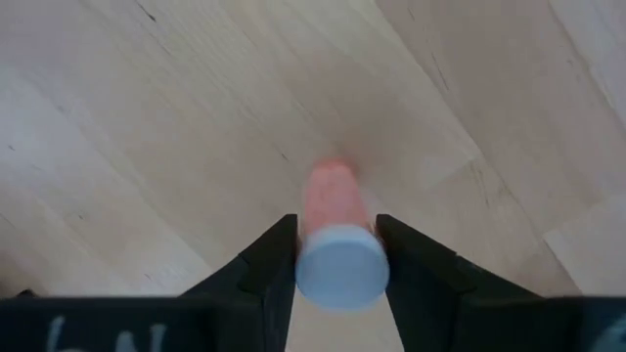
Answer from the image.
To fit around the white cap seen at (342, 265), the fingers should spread 24 millimetres.
